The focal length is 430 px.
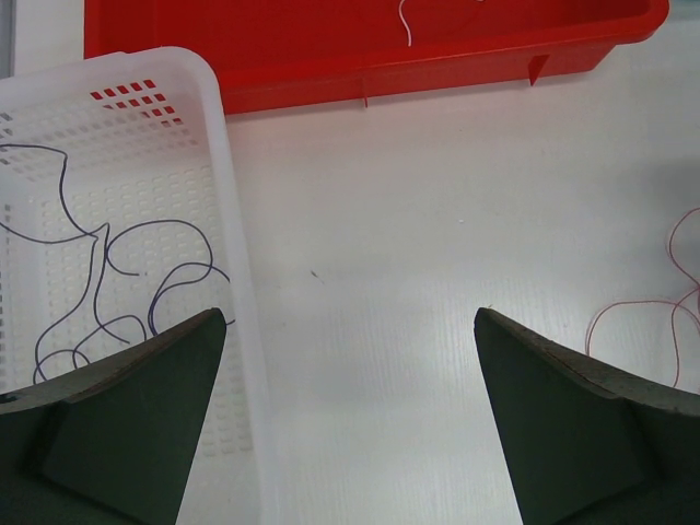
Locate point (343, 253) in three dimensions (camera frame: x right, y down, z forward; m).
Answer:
(0.004, -0.020, 0.375)

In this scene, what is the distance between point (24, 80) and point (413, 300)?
338 millimetres

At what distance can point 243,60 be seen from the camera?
404 millimetres

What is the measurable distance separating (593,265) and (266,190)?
293 mm

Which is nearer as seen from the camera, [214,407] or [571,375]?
[571,375]

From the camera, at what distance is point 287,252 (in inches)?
15.01

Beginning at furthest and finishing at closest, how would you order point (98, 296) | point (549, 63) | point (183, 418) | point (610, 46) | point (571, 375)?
point (98, 296) > point (549, 63) > point (610, 46) > point (183, 418) > point (571, 375)

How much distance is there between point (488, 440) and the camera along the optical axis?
34.1 centimetres

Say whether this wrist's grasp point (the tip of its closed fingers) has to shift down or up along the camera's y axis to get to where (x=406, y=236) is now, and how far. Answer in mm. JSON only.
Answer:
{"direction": "up", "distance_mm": 51}

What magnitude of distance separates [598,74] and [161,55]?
364 millimetres

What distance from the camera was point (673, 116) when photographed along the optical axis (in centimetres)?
35.0

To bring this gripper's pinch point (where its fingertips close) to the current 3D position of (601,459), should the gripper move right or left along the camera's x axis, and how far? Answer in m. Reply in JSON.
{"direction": "right", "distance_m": 0.047}

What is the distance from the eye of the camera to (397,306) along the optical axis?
14.29 inches

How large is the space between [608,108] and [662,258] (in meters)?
0.137

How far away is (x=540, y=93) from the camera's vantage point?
0.368 metres

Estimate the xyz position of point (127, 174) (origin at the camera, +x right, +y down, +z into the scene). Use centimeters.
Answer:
(-19.9, -9.6, 39.7)

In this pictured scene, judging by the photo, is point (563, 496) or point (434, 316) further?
point (434, 316)

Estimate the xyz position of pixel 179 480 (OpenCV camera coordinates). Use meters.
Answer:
(-0.042, 0.054, 0.112)

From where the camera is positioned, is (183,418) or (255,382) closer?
(183,418)

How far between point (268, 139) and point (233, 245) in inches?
6.46

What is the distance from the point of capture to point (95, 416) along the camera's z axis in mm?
77

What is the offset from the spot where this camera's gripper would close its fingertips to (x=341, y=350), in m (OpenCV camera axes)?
(0.004, 0.047, 0.216)

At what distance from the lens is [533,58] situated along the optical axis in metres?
0.327

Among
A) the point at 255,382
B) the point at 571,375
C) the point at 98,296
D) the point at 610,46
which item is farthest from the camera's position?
the point at 98,296

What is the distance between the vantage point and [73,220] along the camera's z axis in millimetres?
400

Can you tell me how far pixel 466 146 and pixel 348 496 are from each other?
0.318 meters

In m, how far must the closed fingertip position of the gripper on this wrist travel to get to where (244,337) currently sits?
0.132
